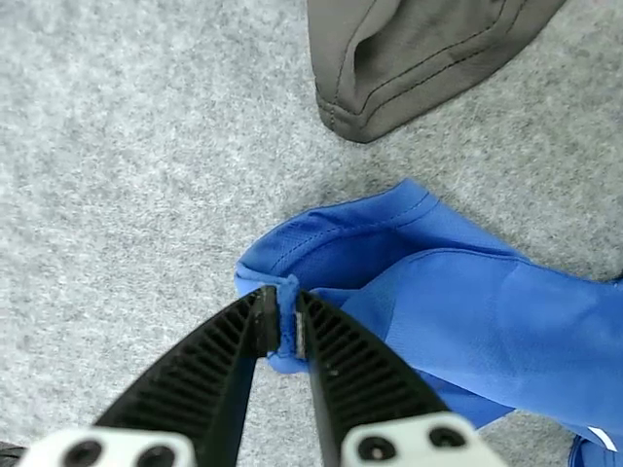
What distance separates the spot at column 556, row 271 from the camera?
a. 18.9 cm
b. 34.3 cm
a. 18.9 cm
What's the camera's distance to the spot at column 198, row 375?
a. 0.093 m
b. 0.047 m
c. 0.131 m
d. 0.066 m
a. 0.093 m
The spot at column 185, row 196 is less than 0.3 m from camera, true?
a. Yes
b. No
a. Yes
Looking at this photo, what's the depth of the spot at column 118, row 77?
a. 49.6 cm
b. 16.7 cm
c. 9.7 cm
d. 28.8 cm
b. 16.7 cm
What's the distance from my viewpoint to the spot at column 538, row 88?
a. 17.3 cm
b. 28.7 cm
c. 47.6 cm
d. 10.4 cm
a. 17.3 cm
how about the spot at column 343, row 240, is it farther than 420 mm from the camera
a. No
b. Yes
a. No
